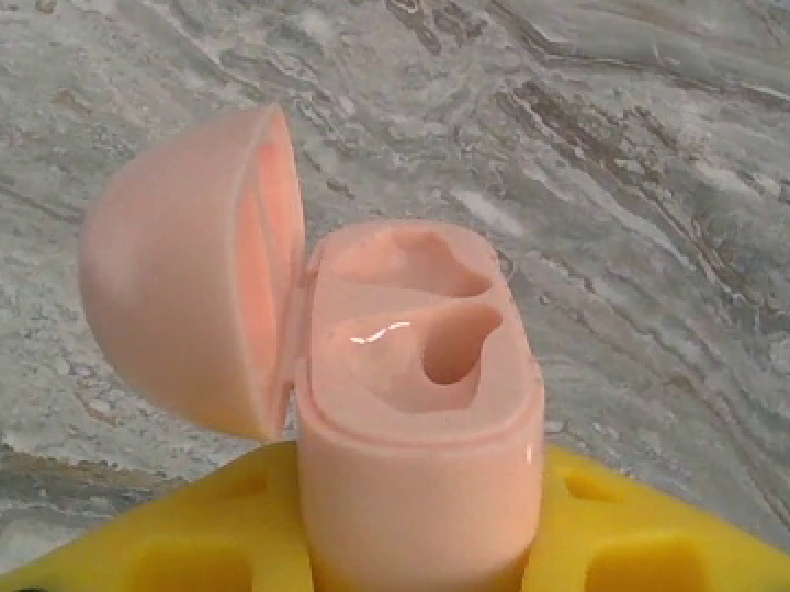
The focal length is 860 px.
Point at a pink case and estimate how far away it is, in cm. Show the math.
Location: (393, 334)
Edges: (160, 146), (523, 558)
Apparent span = sqrt((523 - 160)^2 + (558 - 146)^2) = 549 px
Real span: about 4.6 cm
Depth = focal length * real span / apparent span = 860 * 4.6 / 549 = 7.2 cm
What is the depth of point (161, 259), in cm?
6.6
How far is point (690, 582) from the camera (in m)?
0.067
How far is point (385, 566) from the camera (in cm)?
6.5
